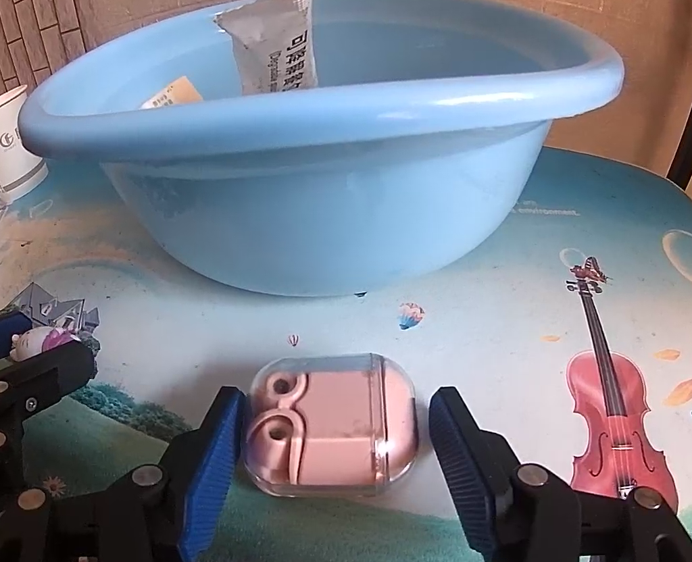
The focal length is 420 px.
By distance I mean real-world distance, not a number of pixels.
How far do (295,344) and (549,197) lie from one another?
165 mm

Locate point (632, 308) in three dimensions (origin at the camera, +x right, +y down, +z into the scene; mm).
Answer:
(129, 12, 154)

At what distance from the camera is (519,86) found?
0.238ft

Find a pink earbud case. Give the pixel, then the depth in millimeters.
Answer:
[332, 434], 100 millimeters

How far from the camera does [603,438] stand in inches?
4.52

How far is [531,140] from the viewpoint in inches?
4.73

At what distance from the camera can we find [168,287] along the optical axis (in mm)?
175

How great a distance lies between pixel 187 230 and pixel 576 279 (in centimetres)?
16.3

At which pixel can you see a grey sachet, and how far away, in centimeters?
(276, 48), 12.1 centimeters

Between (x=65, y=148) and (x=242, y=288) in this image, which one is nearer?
(x=65, y=148)

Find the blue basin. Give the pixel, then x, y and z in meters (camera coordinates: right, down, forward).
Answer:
(334,200), at (-0.003, -0.021, 0.106)

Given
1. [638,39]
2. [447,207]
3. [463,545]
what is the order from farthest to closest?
[638,39] > [447,207] > [463,545]

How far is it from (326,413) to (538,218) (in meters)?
0.158

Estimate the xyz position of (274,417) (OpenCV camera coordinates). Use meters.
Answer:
(-0.019, 0.036, 0.104)

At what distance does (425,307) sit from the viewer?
0.161 meters

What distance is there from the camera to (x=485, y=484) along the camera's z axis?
7.3 cm

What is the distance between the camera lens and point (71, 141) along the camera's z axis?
7.5cm

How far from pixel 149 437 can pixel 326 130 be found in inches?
4.60

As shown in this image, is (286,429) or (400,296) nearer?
(286,429)

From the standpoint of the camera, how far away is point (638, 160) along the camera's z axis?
593 mm

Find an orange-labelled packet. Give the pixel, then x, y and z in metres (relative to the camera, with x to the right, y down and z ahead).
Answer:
(173, 92), at (-0.092, -0.102, 0.192)
